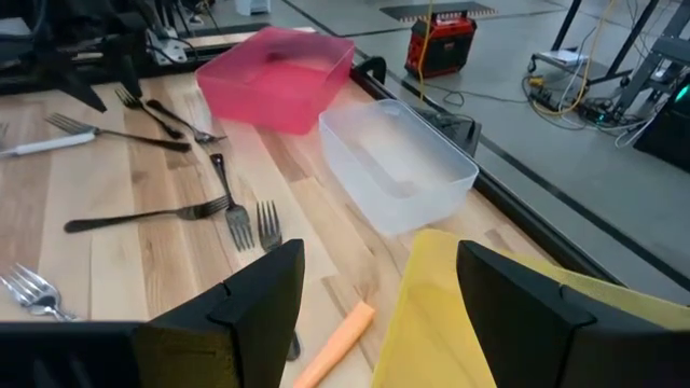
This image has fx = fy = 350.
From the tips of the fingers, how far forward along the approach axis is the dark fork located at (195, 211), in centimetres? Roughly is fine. 27
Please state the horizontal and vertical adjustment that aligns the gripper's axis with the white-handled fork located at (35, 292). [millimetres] left: 298 / down: 137
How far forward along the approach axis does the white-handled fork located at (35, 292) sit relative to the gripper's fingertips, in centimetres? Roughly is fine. 17
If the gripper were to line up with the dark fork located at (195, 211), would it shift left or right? left
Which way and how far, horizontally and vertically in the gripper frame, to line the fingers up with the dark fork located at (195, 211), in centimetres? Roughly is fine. left: 19 / down: 10
